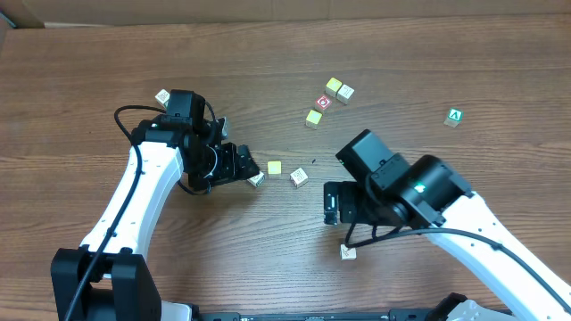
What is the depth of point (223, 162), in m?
0.733
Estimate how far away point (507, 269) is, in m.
0.418
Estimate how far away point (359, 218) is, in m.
0.628
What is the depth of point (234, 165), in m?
0.721
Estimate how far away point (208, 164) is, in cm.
69.8
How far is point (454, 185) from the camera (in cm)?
45.7
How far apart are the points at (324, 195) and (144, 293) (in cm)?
31.0
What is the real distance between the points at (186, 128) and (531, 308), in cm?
47.3
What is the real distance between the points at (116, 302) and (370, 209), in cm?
34.9
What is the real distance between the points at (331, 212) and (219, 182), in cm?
21.8
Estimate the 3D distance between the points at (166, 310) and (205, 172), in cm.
23.1
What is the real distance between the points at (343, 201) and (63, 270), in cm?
38.4
